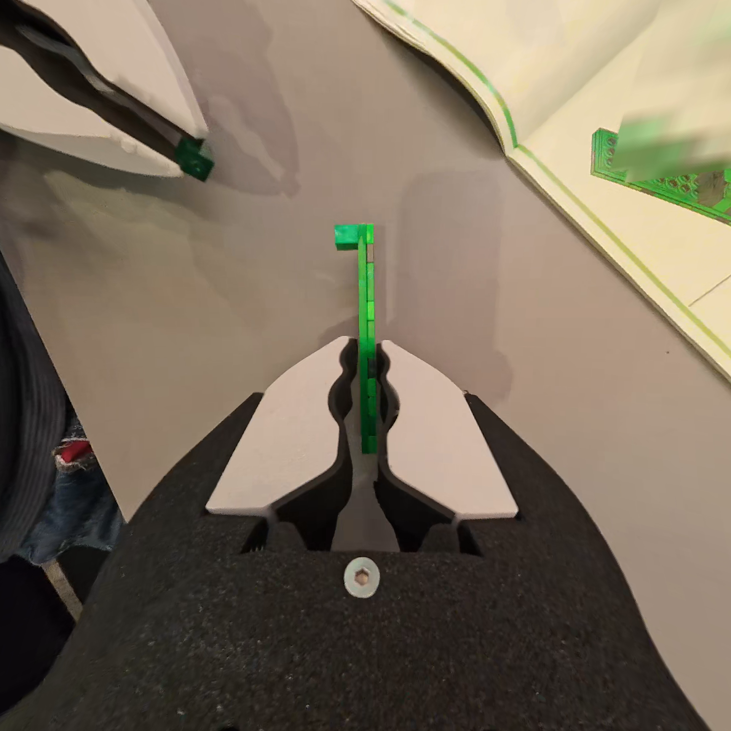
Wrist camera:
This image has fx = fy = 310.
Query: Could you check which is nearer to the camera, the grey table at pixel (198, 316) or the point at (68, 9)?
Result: point at (68, 9)
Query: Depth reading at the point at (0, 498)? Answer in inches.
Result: 8.8
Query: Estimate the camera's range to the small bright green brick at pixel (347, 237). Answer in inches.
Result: 5.0
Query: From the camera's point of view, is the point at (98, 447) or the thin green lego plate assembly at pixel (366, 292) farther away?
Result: point at (98, 447)
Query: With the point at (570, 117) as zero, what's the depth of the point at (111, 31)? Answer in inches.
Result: -2.3
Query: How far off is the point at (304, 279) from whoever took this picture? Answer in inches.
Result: 6.6
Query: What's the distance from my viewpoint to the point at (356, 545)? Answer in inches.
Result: 6.4
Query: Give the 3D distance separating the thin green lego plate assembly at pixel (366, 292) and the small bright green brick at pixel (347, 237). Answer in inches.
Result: 0.9
